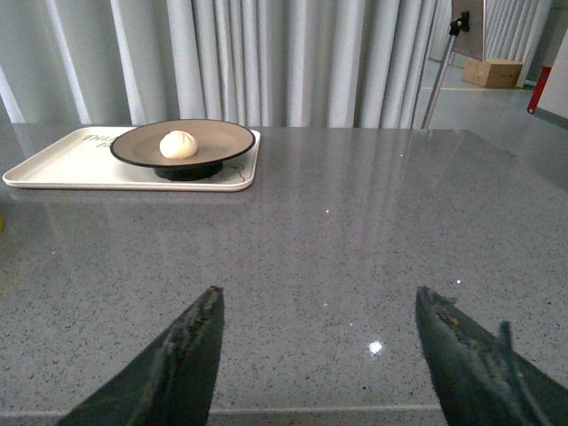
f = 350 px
**How far is point (494, 374) from me, looking through this camera, in mm?**
about 70 millimetres

**How far is point (40, 78) from me, looking through this camera, in mm?**
about 791 millimetres

**How far is point (49, 138) from me, looking through this camera, in mm?**
about 719 millimetres

